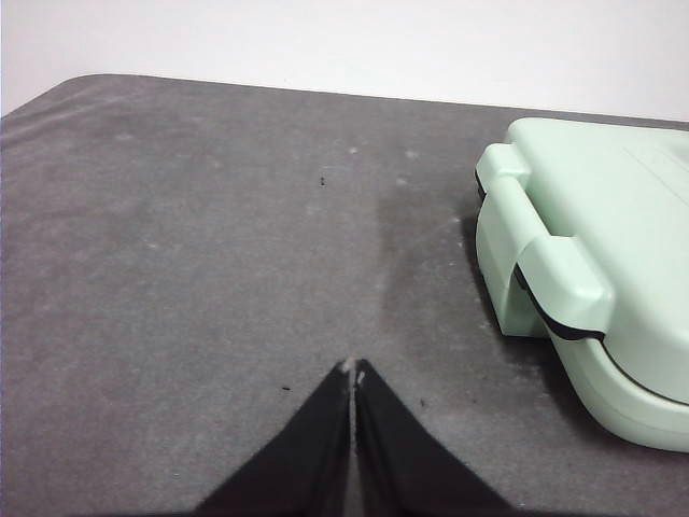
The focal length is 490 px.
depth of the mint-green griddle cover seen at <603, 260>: 227 mm.
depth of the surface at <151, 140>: 500 mm.
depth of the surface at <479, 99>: 687 mm.
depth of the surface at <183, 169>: 452 mm.
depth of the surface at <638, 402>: 203 mm.
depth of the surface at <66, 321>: 284 mm.
